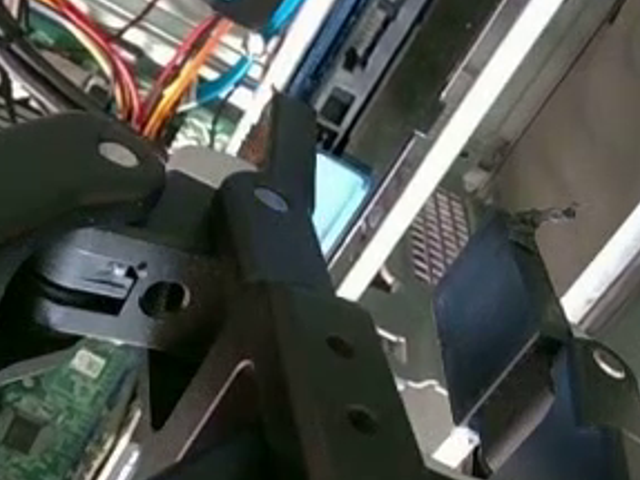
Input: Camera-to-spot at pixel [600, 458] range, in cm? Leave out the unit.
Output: 9.7
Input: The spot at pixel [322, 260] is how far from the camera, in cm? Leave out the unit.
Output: 10.7
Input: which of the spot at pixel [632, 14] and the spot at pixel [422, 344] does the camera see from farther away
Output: spot at pixel [632, 14]
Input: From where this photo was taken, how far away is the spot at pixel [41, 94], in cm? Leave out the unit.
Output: 26.9
